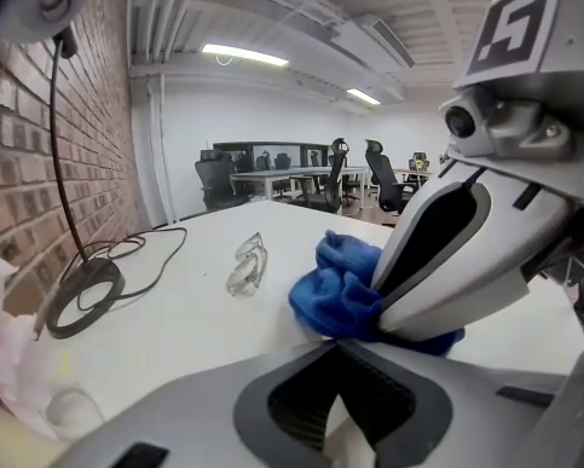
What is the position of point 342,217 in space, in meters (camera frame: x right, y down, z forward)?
(0.119, -0.042, 0.420)

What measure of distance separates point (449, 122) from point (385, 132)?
17.214ft

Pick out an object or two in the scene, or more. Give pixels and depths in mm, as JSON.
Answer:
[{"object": "cloth", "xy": [343, 289], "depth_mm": 110}]

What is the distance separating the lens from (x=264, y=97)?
134.40 inches

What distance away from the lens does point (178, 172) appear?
2.97 meters

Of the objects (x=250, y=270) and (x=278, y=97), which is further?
(x=278, y=97)

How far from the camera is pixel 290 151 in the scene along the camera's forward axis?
4242 millimetres

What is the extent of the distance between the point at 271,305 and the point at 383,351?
132mm

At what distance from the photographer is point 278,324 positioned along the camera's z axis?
15.3 cm

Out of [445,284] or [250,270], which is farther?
[250,270]

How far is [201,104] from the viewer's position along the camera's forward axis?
284.5 centimetres

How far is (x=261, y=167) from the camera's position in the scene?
3955 mm

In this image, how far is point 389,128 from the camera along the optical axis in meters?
3.94

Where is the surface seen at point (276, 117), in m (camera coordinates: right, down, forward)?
(-0.430, -2.534, 3.725)

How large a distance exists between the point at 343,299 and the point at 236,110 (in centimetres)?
412.0

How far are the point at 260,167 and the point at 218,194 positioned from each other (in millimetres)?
1567

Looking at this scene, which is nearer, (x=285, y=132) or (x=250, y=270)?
(x=250, y=270)

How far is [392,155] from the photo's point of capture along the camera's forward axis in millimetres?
3982
